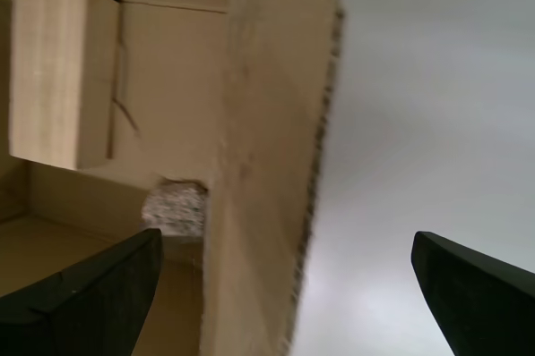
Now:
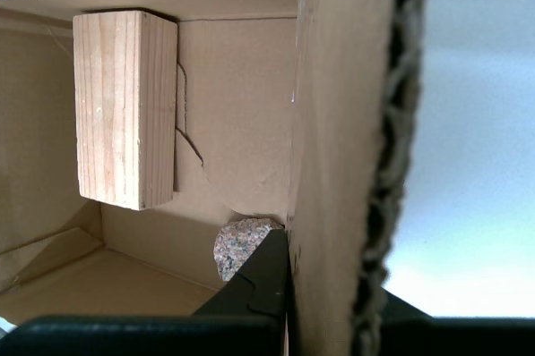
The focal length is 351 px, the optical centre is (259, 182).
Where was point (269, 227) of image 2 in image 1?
[194, 190]
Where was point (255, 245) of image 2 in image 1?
[181, 205]
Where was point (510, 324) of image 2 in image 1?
on the gripper
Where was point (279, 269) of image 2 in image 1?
on the gripper
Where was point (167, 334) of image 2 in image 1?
on the gripper
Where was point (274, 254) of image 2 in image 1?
on the gripper
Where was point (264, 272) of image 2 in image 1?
on the gripper
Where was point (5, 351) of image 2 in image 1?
on the gripper
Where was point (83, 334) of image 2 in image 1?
on the gripper
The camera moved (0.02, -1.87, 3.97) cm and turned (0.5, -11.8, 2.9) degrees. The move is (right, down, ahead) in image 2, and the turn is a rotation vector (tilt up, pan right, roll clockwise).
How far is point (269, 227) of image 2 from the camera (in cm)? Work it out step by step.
Match in image 1: (194, 190)
Lens distortion: small
With the camera's turn undone = (194, 190) rotated by (-0.5, 11.8, -2.9) degrees = (268, 194)
Parallax in y = 194 − 227 = -33 px
Pixels from centre = 194 − 182 = 12 px
Depth = (focal length × move down − pixels from centre × move ahead) ÷ parallax = (351 × (-1.87) − 12 × 3.97) ÷ (-33) = (-656.37 − 47.64) ÷ (-33) = -704.01 ÷ (-33) = 21.3 cm
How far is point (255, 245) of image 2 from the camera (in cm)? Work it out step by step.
Match in image 1: (181, 205)
Lens distortion: small
With the camera's turn undone = (181, 205) rotated by (-0.5, 11.8, -2.9) degrees = (256, 210)
Parallax in y = 210 − 245 = -35 px
Pixels from centre = 210 − 182 = 28 px
Depth = (focal length × move down − pixels from centre × move ahead) ÷ parallax = (351 × (-1.87) − 28 × 3.97) ÷ (-35) = (-656.37 − 111.16) ÷ (-35) = -767.53 ÷ (-35) = 21.9 cm
